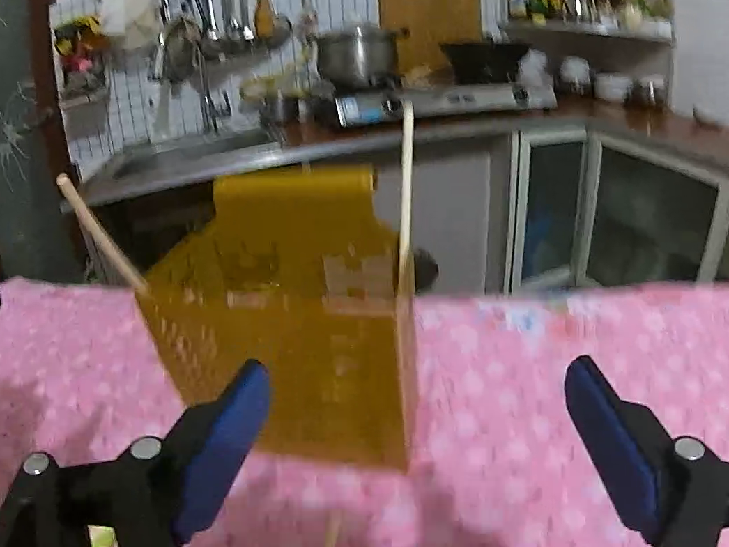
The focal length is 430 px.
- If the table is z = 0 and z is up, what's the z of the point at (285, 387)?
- 7.1 centimetres
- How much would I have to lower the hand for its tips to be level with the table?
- 14.5 centimetres
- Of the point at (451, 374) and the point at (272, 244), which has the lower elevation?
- the point at (451, 374)
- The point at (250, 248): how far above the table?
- 11.6 centimetres
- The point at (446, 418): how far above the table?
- 0.0 centimetres
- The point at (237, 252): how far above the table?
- 11.3 centimetres
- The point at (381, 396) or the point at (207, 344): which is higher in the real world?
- the point at (207, 344)
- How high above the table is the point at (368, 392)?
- 7.4 centimetres
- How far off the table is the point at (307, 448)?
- 1.6 centimetres
